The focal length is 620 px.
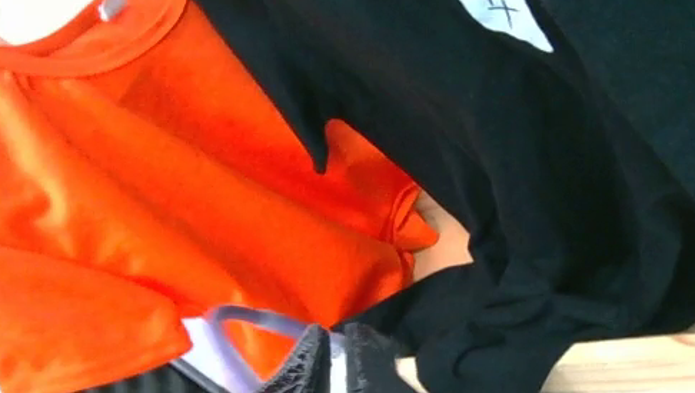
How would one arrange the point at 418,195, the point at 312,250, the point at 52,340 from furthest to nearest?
the point at 418,195
the point at 312,250
the point at 52,340

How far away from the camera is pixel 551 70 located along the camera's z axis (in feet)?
1.008

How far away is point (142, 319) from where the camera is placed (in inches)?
18.15

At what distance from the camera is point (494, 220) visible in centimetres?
51.3

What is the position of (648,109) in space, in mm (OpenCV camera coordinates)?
(99, -28, 204)

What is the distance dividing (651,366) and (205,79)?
0.404 metres

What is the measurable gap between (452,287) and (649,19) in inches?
16.24

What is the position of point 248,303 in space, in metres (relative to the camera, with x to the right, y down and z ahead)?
(-0.084, 0.091, 0.520)

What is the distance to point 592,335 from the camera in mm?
414

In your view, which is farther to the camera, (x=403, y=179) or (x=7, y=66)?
(x=403, y=179)

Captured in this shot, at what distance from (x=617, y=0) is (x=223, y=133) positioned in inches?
15.83

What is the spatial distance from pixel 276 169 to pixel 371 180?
0.327ft

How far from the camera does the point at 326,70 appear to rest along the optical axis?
0.508 metres

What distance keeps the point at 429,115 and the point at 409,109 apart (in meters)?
0.034

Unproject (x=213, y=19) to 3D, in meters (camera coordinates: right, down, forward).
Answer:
(-0.108, -0.142, 0.513)

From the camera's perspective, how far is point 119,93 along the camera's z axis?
49.9 cm

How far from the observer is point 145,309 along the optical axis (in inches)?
18.31

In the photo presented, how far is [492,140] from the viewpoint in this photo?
1.221 feet

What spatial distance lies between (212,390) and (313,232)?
0.830 ft

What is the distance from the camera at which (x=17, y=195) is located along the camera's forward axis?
0.450 meters

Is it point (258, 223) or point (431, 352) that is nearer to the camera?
point (431, 352)

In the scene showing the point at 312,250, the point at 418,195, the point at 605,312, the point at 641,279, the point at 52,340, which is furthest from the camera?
the point at 418,195

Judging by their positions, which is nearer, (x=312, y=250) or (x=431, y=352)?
(x=431, y=352)
